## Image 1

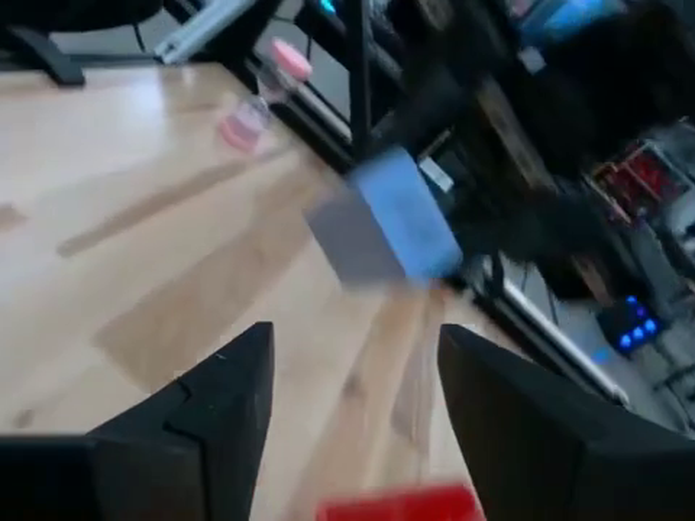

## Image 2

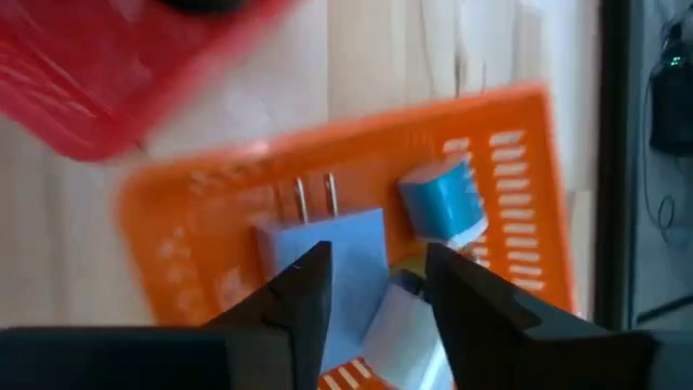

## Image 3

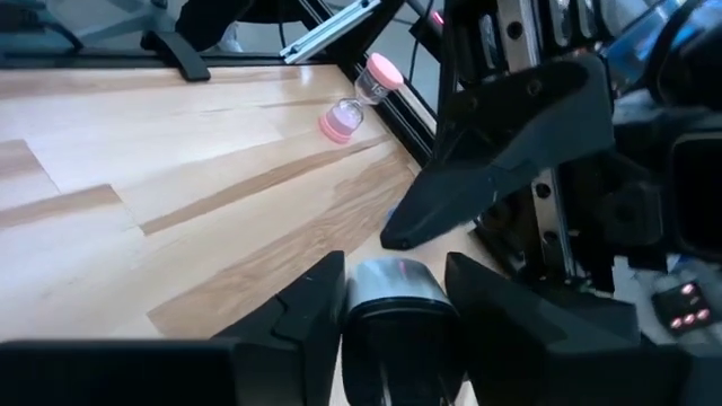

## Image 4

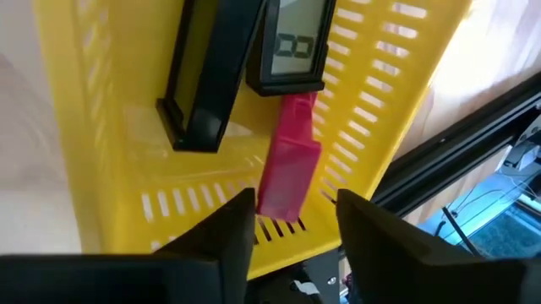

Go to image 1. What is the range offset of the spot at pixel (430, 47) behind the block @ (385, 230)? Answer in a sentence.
The spot at pixel (430, 47) is 35 mm farther back.
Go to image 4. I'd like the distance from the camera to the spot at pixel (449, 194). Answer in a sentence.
Its depth is about 367 mm.
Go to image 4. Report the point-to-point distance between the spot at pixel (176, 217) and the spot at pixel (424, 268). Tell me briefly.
Just about 98 mm.
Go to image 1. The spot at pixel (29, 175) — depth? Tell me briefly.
Around 263 mm.
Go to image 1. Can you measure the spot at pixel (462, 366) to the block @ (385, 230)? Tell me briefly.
approx 86 mm
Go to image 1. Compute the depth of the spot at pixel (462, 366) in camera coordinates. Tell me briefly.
About 94 mm.
